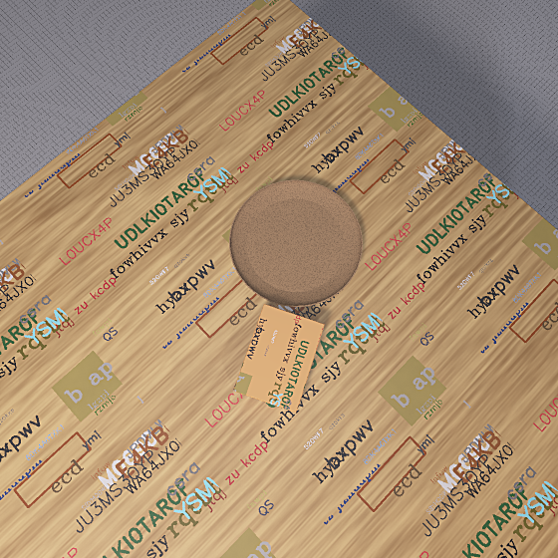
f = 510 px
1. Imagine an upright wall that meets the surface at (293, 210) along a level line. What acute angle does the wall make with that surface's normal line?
0 degrees
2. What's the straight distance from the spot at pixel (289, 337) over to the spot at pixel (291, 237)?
14 centimeters
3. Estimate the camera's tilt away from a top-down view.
15 degrees
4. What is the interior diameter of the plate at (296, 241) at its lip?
17 centimeters
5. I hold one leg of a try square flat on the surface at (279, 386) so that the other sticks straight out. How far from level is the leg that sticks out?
90 degrees
